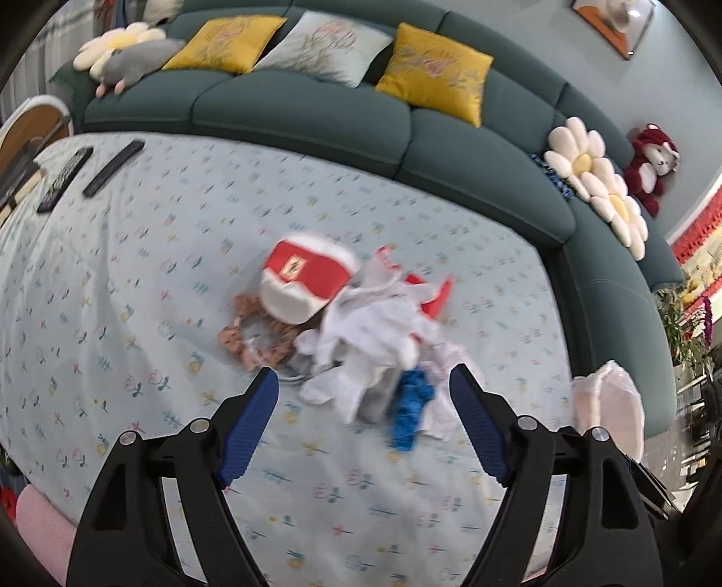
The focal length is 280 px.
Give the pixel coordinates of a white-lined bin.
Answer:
[609, 407]

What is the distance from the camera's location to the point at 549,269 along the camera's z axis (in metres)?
0.930

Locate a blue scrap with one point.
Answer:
(411, 407)

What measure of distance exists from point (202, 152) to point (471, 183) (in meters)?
0.722

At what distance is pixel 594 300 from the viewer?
0.648 metres

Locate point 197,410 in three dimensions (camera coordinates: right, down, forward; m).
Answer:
(-0.141, 0.100, 0.193)

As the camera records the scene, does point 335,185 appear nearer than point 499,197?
Yes

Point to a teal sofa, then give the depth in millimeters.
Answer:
[316, 112], 681 millimeters

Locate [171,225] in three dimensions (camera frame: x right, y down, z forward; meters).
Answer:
(-0.237, -0.085, 0.281)

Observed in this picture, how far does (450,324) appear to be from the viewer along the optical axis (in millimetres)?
317

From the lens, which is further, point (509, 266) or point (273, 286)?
point (509, 266)

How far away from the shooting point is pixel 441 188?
77.4cm

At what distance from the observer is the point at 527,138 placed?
1.015 m

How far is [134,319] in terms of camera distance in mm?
211

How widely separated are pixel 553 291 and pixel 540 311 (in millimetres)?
700

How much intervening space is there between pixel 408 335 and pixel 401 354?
0.068 ft

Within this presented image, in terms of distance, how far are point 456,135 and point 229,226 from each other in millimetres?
826

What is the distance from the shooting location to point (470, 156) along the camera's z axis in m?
0.753

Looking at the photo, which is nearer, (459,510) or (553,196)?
(459,510)

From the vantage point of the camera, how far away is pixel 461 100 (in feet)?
2.773
